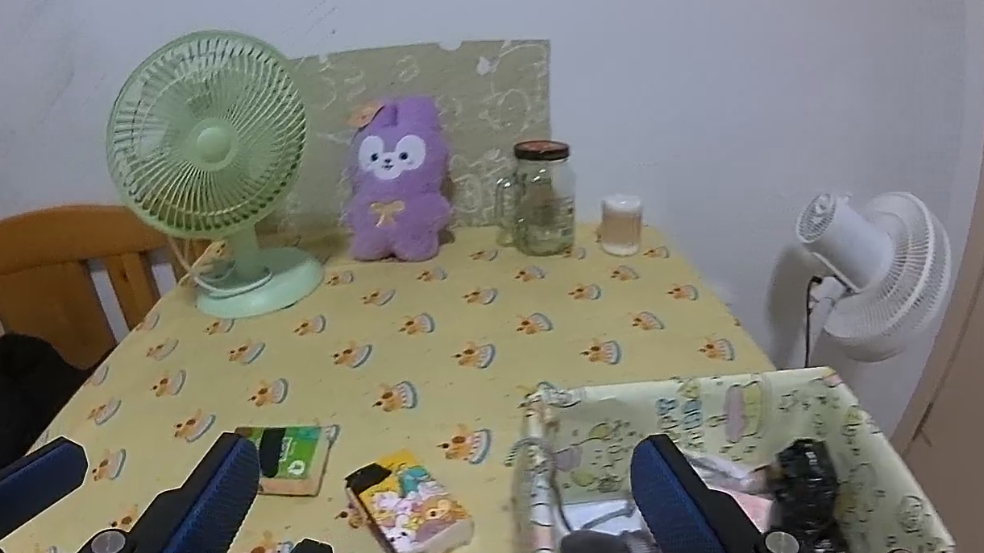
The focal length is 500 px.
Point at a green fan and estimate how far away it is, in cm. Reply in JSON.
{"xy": [208, 121], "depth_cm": 41.3}
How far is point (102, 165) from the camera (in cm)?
70.5
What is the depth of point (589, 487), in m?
0.27
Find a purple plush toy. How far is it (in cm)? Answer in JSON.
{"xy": [396, 212], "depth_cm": 63.0}
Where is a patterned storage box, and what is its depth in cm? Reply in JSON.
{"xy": [745, 418], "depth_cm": 24.6}
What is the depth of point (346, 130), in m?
0.69
